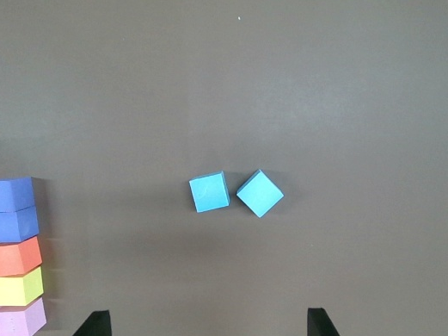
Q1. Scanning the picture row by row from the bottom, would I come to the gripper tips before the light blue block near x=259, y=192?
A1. Yes

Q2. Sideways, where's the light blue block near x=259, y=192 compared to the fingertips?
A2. Right 6.4 cm

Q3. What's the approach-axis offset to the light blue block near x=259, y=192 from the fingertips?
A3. About 44.1 cm

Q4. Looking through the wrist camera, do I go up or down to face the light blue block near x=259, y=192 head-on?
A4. Up

